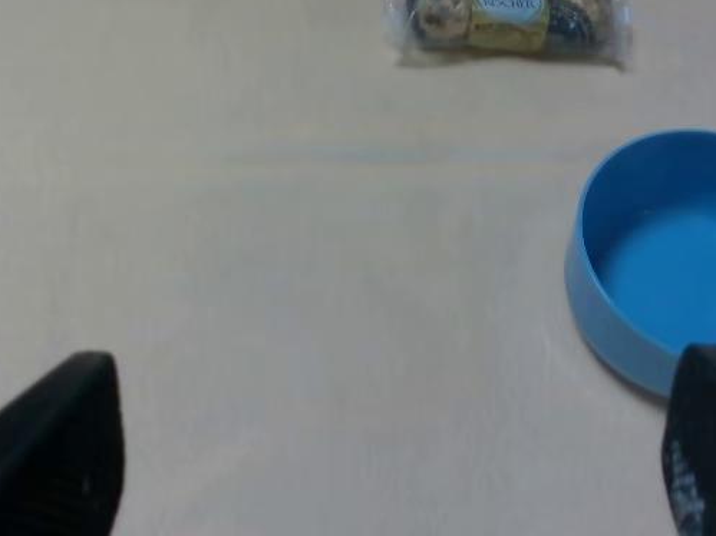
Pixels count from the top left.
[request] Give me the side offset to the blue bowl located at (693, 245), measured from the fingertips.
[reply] Just about 14.7 cm right.
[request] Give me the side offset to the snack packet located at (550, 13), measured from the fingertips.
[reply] Just about 9.0 cm right.
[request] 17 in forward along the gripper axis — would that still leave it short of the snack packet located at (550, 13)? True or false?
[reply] false
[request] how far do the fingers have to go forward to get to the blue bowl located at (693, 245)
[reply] Around 25.3 cm forward.
